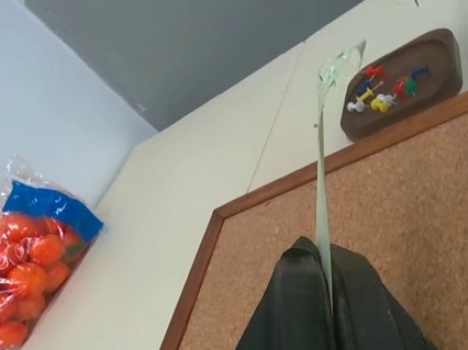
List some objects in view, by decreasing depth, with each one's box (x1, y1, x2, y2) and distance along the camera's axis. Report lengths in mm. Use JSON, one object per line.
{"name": "colorful push pin", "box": [365, 66, 385, 80], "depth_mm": 346}
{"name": "colorful push pin", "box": [347, 100, 366, 113], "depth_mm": 321}
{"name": "brown tray", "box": [341, 29, 463, 142], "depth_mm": 305}
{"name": "colorful push pin", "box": [371, 94, 394, 114], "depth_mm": 305}
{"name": "colorful push pin", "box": [392, 79, 406, 98], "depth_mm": 302}
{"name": "colorful push pin", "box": [404, 77, 417, 97], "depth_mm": 294}

